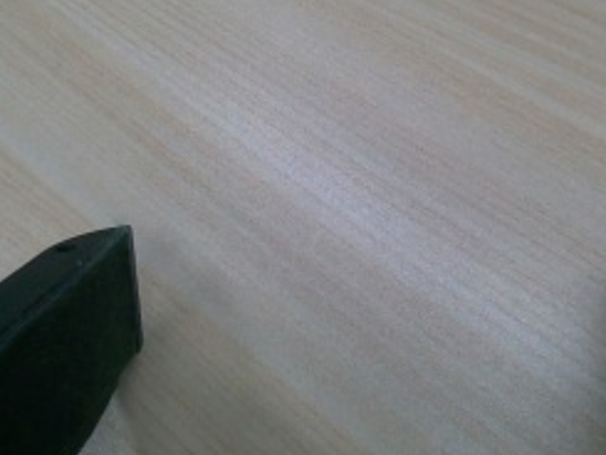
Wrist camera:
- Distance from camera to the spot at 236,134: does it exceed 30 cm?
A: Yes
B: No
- B: No
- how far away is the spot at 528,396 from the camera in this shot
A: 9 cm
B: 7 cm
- A: 9 cm
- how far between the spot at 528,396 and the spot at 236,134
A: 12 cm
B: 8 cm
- B: 8 cm
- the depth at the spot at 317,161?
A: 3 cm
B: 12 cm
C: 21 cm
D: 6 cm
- B: 12 cm
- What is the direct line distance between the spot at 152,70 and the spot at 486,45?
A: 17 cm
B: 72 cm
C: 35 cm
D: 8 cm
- D: 8 cm
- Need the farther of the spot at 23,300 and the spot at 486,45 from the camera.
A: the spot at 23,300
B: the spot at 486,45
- B: the spot at 486,45
